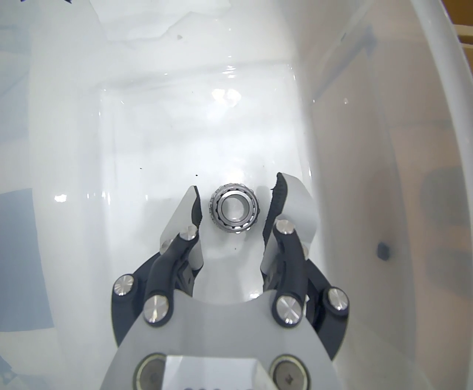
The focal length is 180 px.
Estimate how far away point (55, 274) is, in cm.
13.1
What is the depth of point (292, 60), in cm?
14.1
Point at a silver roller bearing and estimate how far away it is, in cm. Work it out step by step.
Location: (234, 207)
Opposite edges: (209, 208), (258, 208)
Span in pixels = 258 - 209 = 49 px
True span ≈ 3.5 cm
Depth = focal length × true span / span in pixels = 180 × 3.5 / 49 = 12.9 cm
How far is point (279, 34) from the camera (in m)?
0.134
